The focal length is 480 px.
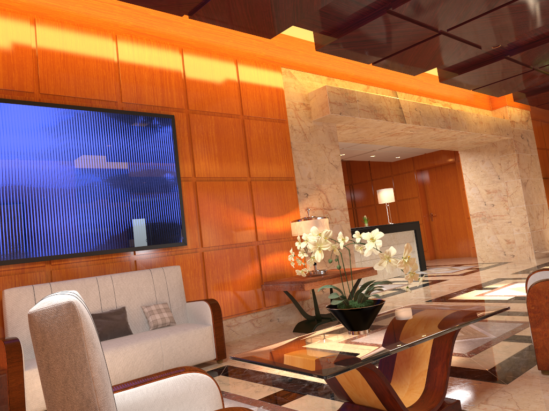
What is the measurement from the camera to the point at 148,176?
4.96m

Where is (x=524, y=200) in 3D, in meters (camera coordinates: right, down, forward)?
(5.57, 0.31, 10.57)

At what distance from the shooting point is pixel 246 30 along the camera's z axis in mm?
4995

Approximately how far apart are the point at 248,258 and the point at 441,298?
9.46 feet

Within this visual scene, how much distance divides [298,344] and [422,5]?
3871 mm

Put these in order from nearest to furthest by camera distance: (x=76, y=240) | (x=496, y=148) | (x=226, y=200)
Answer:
1. (x=76, y=240)
2. (x=226, y=200)
3. (x=496, y=148)

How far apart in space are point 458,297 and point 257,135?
3533 millimetres

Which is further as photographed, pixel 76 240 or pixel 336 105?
pixel 336 105

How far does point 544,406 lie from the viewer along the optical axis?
2.54 m

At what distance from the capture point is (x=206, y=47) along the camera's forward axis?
5.86 meters

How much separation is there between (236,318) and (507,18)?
469cm

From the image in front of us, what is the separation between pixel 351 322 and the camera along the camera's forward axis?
2.56 metres

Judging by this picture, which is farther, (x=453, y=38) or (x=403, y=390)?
(x=453, y=38)

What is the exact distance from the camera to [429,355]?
272 centimetres

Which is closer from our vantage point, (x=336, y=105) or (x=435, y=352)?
(x=435, y=352)

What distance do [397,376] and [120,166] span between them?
3292mm

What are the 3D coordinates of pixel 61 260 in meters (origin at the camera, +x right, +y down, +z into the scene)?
(-1.93, 0.67, 4.31)

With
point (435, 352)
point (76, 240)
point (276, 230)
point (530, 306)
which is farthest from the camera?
point (276, 230)

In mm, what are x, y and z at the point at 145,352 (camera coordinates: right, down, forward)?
(-1061, 1368, 3911)

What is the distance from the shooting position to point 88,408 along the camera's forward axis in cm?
120

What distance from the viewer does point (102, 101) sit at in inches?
191

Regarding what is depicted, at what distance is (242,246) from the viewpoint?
5.69 metres

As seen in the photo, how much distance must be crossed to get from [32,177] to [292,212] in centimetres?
319
